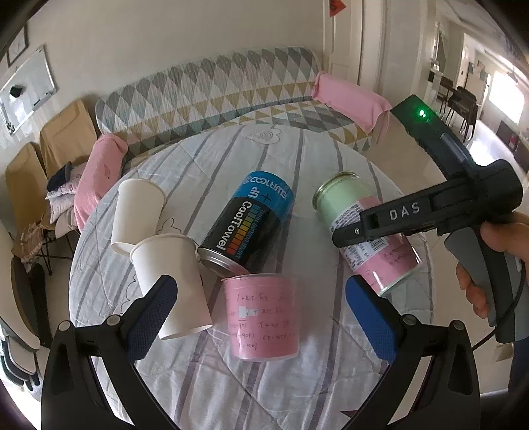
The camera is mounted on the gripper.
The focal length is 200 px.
Can I get the width of the dark CoolTowel can? No need to be exact.
=> 6 cm.
For the log: distance between the pink cup at (263,321) and the striped cloth at (206,388)? No need to be exact.
=> 10 cm.
Find the depth of the striped cloth at (206,388). No need to be exact.
=> 14 cm.
How far from the camera would you say the dark CoolTowel can is? No need to be exact.
=> 17 cm.
Guess how far the pink cup is from the lens. No need to be exact.
=> 13 cm.
